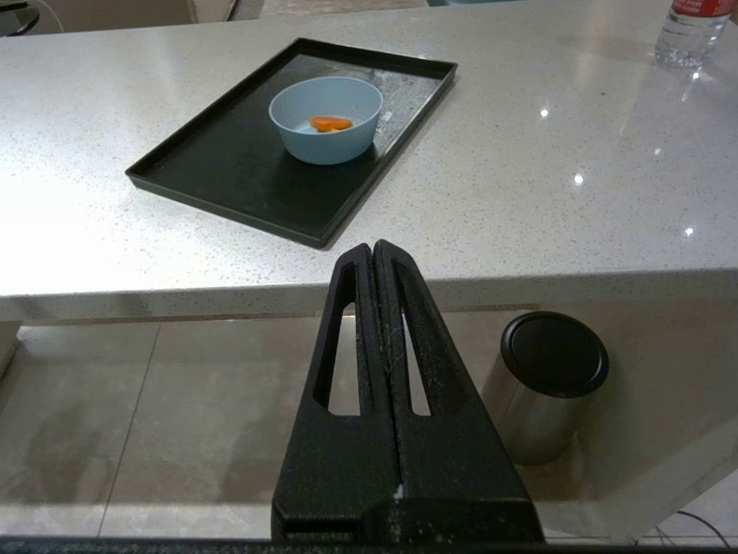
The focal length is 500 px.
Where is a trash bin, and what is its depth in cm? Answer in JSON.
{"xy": [549, 372], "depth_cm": 94.9}
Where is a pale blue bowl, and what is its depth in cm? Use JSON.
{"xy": [340, 97], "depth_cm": 56.8}
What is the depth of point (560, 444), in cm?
107.3
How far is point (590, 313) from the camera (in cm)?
107.3
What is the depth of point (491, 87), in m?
0.62
